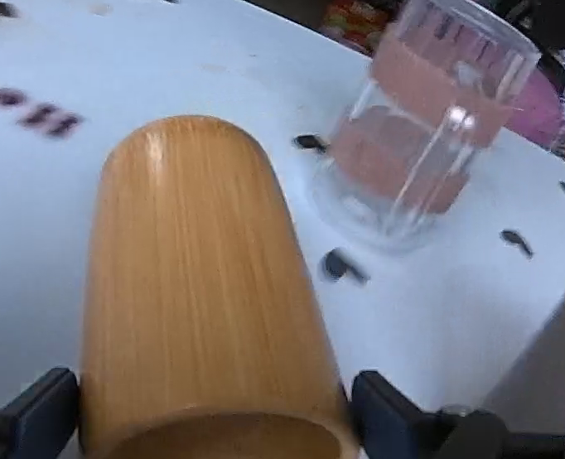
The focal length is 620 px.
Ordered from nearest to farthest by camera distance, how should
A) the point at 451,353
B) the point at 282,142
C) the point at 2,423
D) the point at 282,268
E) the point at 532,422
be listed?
the point at 2,423 → the point at 282,268 → the point at 532,422 → the point at 451,353 → the point at 282,142

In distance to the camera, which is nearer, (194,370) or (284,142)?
(194,370)

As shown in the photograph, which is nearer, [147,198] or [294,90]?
[147,198]

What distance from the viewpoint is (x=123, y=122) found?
31.8 centimetres

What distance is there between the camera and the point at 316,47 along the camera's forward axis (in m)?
0.550

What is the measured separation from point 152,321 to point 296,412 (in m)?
0.035

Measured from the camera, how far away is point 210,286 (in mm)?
129

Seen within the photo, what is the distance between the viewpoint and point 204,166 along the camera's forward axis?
15.8 centimetres

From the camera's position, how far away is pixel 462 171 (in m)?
0.293

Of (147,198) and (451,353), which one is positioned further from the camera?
(451,353)

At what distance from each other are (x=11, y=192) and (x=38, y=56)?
134mm

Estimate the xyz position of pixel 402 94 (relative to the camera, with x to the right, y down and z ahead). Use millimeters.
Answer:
(56, -62, 280)

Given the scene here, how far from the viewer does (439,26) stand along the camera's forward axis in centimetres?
26.8

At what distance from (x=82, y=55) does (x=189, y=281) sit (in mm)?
277

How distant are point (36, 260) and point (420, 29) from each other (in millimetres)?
197

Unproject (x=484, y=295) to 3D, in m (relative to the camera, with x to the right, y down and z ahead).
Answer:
(0.115, 0.037, 0.336)

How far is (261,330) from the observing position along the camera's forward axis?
4.87 inches

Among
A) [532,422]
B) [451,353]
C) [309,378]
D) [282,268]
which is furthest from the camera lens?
[451,353]

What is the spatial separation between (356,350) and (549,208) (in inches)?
12.42

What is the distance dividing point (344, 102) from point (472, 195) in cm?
12.1

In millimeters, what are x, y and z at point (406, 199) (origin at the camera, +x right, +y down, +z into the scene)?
(61, -15, 300)

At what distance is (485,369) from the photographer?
0.284m

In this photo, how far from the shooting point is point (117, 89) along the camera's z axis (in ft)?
1.117
